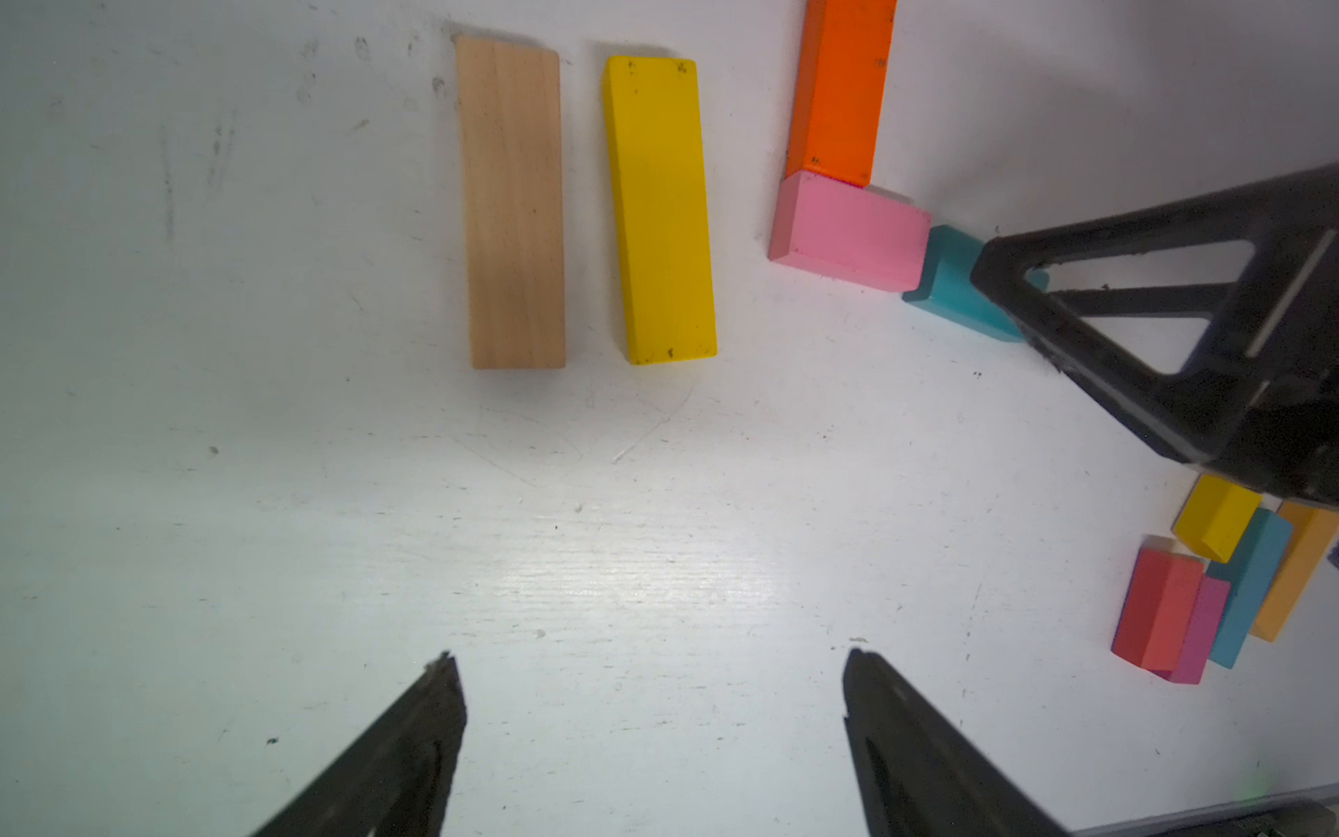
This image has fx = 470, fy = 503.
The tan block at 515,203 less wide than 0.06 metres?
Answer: Yep.
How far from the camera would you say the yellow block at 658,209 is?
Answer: About 0.153 metres.
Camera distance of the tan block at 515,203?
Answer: About 0.143 metres.
